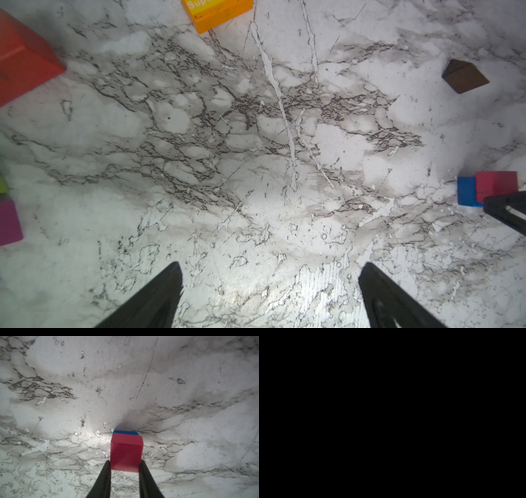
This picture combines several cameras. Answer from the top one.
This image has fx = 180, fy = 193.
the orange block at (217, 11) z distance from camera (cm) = 15.9
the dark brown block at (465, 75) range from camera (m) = 0.194
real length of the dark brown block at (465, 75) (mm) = 39
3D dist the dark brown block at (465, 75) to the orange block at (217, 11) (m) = 0.256
